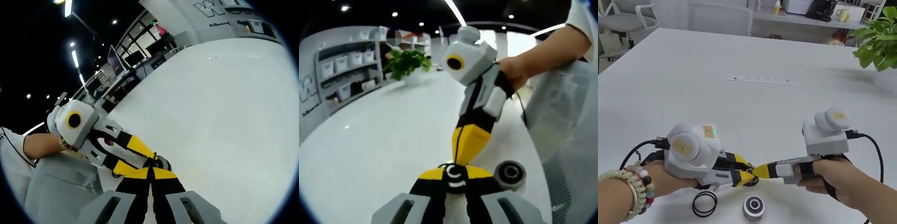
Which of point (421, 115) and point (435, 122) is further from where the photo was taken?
point (421, 115)

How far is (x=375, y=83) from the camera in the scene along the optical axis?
2.143 meters

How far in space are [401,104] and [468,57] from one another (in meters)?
0.351

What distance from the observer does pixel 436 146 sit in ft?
0.606

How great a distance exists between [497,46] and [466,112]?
530.4 centimetres

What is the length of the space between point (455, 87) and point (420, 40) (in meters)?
3.996

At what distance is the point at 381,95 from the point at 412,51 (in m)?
0.379

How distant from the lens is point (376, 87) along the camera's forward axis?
197.8 centimetres

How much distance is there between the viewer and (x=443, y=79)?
83.0 centimetres

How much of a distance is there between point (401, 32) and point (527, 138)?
4162mm

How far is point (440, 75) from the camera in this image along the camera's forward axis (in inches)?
43.92

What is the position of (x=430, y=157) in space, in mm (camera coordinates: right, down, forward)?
(-29, 72, 162)

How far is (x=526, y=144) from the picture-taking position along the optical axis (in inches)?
6.11

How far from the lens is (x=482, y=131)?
0.111 meters

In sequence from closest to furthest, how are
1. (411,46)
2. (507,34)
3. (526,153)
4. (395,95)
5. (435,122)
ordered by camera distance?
1. (526,153)
2. (435,122)
3. (395,95)
4. (411,46)
5. (507,34)

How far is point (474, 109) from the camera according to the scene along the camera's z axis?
0.126 meters

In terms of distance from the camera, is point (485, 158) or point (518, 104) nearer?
point (485, 158)

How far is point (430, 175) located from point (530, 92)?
3856 mm

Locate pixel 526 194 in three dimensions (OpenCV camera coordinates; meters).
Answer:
(0.094, 0.099, 0.079)

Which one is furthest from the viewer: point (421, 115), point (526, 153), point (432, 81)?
point (432, 81)

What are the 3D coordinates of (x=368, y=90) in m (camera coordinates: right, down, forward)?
(-1.610, -0.451, 1.775)

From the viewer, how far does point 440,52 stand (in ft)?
14.576
